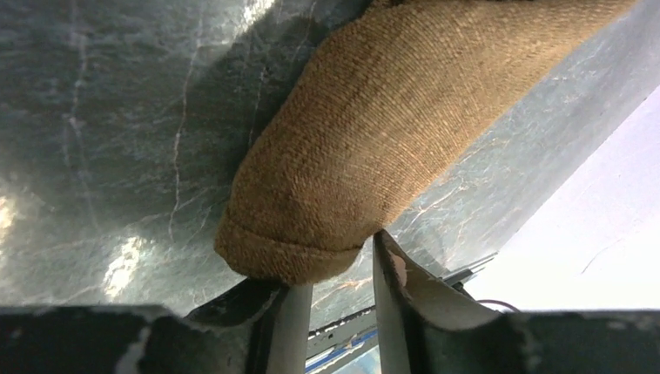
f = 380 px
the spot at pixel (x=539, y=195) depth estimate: 0.58 m.
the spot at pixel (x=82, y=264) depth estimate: 0.09 m.
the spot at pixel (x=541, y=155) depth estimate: 0.36 m.
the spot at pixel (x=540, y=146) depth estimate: 0.33 m.
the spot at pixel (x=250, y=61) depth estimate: 0.08 m.
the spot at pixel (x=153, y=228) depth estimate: 0.10 m.
